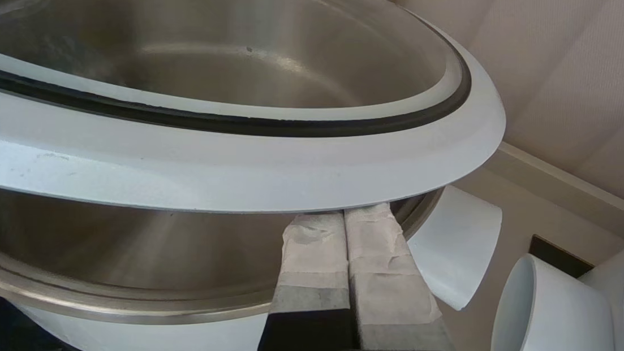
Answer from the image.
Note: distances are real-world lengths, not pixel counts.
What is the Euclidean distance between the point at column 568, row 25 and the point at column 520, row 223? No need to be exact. About 184 mm, straight-line.
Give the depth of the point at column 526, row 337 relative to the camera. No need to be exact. It's about 174 mm away.
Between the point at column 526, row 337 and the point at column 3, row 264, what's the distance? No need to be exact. The distance is about 221 mm.
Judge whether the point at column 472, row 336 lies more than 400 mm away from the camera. nope
